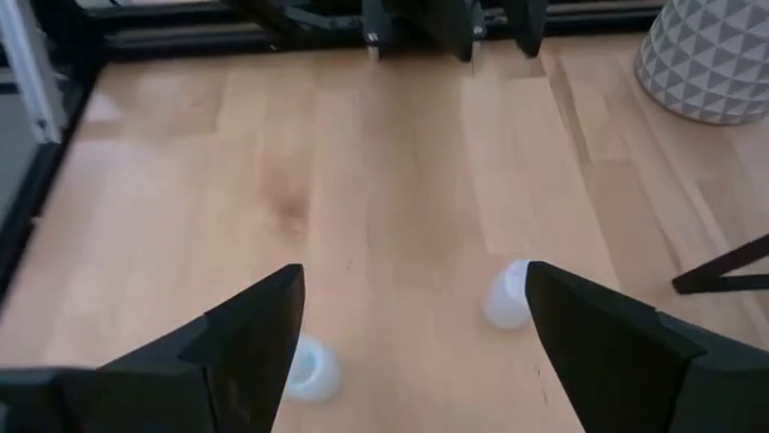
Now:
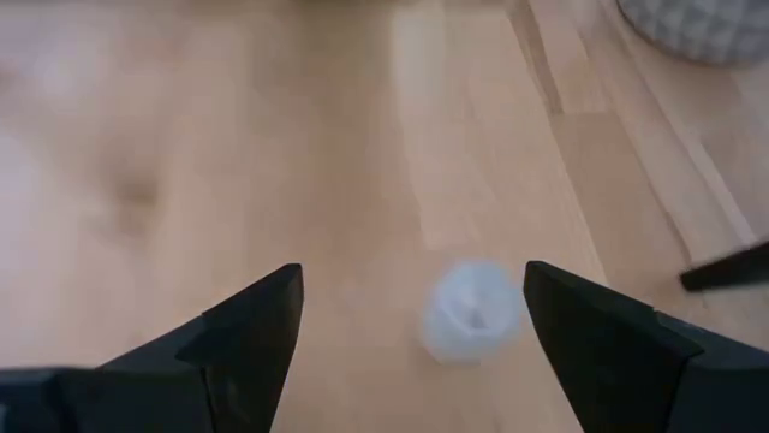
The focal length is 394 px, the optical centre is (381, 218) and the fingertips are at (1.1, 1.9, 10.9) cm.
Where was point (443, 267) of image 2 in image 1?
[500, 266]
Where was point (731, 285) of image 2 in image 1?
[715, 289]
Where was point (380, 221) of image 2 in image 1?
[455, 232]
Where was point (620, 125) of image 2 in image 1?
[634, 170]
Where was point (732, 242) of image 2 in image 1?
[714, 255]
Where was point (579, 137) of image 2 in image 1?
[602, 178]
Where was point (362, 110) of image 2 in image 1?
[441, 152]
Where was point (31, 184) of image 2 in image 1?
[224, 200]
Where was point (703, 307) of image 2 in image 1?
[692, 306]
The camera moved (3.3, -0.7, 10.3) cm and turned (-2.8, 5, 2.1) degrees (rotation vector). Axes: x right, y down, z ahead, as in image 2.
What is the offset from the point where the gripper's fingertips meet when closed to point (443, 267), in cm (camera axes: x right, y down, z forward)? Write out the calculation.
In image 1: (500, 266)
Lens distortion: small
Without the rotation = (500, 266) rotated by (2.8, -5, -2.1) degrees = (464, 242)
Shift in y = 242 − 267 = -25 px
Pixels from centre = 242 − 218 = 24 px
Depth = (focal length × move down − pixels from centre × move ahead) ÷ shift = (394 × (-0.7) − 24 × 10.3) ÷ (-25) = (-275.8 − 247.2) ÷ (-25) = -523 ÷ (-25) = 20.9 cm
Right of the camera = (x − centre x) × depth ÷ focal length = (443 − 381) × 20.9 ÷ 394 = 3.3 cm
Down from the camera = (y − centre y) × depth ÷ focal length = (267 − 218) × 20.9 ÷ 394 = 2.6 cm
Offset = (right, down, depth) − fingertips = (3.3, 2.6, 20.9) − (1.1, 1.9, 10.9) = (2.2, 0.7, 10.0) cm
If I closed now, would that point be between the fingertips? no
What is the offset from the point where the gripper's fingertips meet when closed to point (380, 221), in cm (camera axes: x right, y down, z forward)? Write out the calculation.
In image 1: (455, 232)
Lens distortion: small
Without the rotation = (455, 232) rotated by (2.8, -5, -2.1) degrees = (420, 211)
Shift in x = 420 − 380 = 40 px
Pixels from centre = 420 − 381 = 39 px
Depth = (focal length × move right − pixels from centre × move ahead) ÷ shift = (394 × 3.3 − 39 × 10.3) ÷ 40 = (1300.2 − 401.7) ÷ 40 = 898.5 ÷ 40 = 22.5 cm
Right of the camera = (x − centre x) × depth ÷ focal length = (380 − 381) × 22.5 ÷ 394 = -0.1 cm
Down from the camera = (y − centre y) × depth ÷ focal length = (221 − 218) × 22.5 ÷ 394 = 0.2 cm
Offset = (right, down, depth) − fingertips = (-0.1, 0.2, 22.5) − (1.1, 1.9, 10.9) = (-1.2, -1.7, 11.6) cm
If I closed now, would that point be between the fingertips? no
